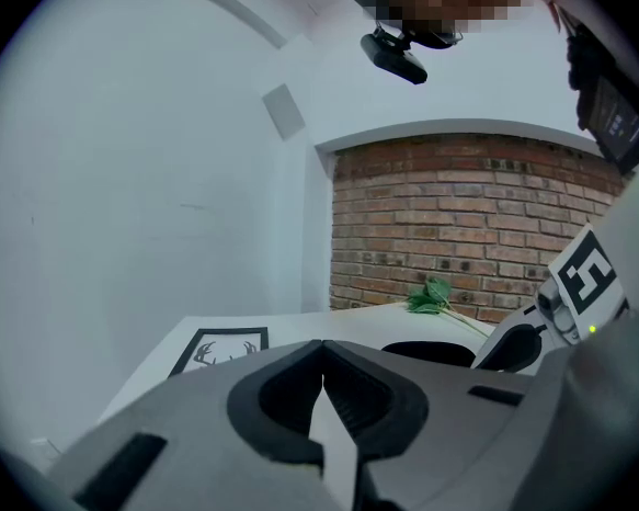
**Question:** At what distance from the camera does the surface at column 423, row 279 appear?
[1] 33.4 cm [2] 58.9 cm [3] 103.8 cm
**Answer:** 2

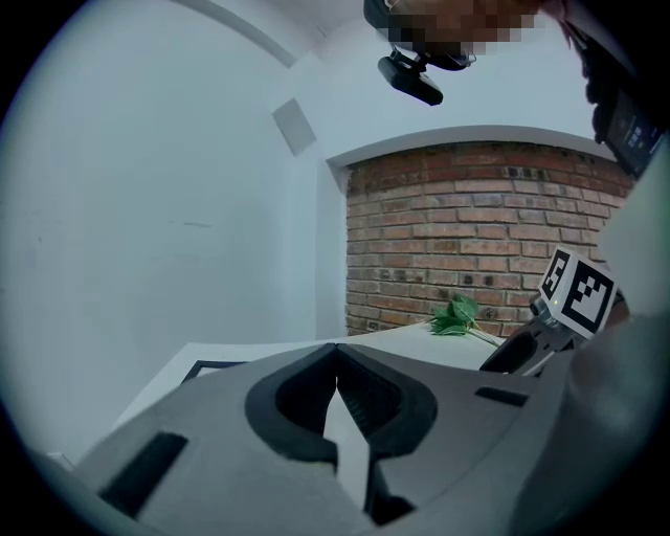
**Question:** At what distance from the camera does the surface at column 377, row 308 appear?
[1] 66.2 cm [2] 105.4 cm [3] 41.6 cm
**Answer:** 1

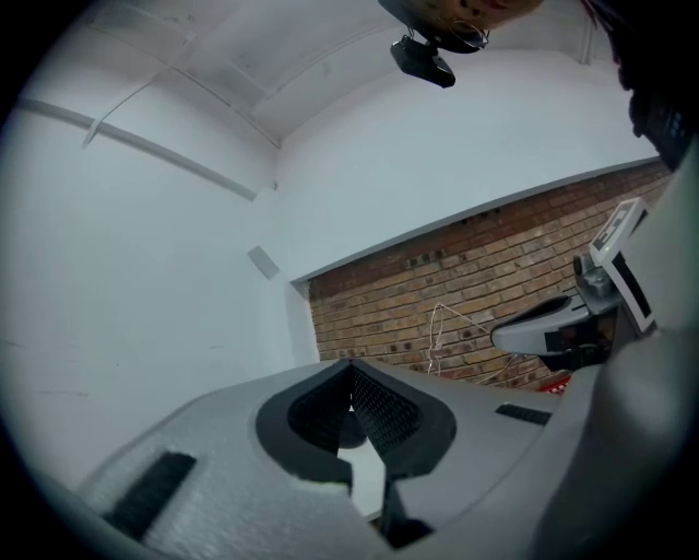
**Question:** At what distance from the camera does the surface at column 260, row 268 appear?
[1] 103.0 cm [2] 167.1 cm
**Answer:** 1

